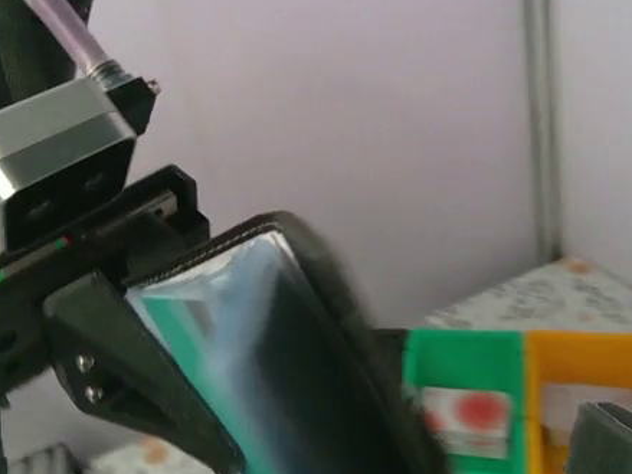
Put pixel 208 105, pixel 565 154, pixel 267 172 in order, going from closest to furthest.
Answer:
pixel 208 105
pixel 267 172
pixel 565 154

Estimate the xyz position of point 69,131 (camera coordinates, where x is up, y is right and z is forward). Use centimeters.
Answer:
(2.8, -6.6, 16.2)

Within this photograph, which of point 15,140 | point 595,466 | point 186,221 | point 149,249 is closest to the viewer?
point 595,466

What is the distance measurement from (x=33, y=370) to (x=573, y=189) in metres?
0.784

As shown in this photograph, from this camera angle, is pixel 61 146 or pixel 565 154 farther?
pixel 565 154

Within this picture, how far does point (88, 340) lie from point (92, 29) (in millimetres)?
486

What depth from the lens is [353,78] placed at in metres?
0.715

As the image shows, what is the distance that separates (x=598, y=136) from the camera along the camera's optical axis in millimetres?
768

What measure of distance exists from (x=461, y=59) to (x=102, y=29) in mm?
422

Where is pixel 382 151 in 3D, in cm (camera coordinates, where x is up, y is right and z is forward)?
(10.6, 8.1, 77.1)

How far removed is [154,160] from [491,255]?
50.5cm

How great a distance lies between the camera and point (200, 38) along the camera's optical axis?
0.631 meters

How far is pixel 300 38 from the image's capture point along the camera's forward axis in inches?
26.44

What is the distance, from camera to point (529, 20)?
0.769 meters

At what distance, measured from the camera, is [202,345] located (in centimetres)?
18.1

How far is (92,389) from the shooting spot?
0.721 ft

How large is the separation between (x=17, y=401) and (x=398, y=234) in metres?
0.520

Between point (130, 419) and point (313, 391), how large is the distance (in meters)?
0.085

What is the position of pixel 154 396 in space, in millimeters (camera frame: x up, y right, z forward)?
(-51, -52, 197)

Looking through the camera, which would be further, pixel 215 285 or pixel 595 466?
pixel 215 285

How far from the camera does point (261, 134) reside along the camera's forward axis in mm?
701

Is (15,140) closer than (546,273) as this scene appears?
Yes

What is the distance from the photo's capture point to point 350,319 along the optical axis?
0.559ft
